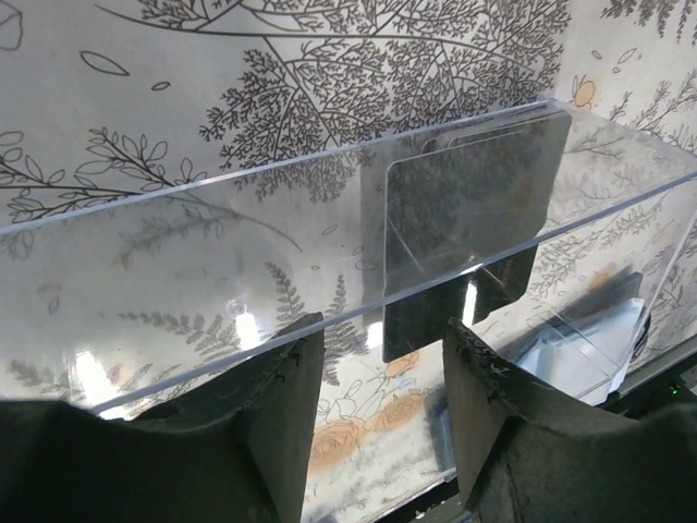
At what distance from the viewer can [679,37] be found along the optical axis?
178 mm

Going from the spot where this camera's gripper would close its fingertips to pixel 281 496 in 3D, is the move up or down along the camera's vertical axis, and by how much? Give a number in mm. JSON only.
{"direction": "down", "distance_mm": 24}

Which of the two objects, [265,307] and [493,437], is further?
[265,307]

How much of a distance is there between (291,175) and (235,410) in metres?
0.077

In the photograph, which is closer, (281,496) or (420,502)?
(281,496)

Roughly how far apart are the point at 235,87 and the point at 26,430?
0.320ft

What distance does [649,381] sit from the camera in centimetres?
42.7

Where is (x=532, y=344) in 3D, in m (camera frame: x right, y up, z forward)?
(0.106, -0.048, 0.261)

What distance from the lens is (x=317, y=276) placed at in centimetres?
16.2

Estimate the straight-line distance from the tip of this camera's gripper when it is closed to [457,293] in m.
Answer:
0.062

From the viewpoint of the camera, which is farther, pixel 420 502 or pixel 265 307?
pixel 420 502

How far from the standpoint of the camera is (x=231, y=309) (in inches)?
6.02

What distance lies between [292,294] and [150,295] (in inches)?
1.74

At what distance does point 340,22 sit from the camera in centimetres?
11.8

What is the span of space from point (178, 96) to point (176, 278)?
0.051m

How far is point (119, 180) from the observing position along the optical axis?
11.6 cm

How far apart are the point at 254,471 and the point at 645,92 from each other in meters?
0.209

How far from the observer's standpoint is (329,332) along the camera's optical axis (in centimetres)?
18.0

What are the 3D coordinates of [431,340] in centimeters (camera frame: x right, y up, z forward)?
(3.9, -3.7, 21.6)

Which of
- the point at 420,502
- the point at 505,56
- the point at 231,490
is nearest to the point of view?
the point at 231,490

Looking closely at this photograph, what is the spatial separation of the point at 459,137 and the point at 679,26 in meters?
0.110

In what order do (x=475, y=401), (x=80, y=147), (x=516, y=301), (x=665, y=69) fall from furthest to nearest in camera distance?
(x=516, y=301)
(x=665, y=69)
(x=80, y=147)
(x=475, y=401)

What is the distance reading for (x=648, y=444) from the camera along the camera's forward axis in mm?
34

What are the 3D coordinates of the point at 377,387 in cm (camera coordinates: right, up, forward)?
(1.4, -5.9, 21.9)

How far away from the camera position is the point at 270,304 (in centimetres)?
15.9

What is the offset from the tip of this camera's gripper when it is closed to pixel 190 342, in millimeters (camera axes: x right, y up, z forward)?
(-61, -5, 4)

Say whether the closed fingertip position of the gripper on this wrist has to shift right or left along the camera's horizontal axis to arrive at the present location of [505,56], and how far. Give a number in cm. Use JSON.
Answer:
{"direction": "right", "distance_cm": 4.0}
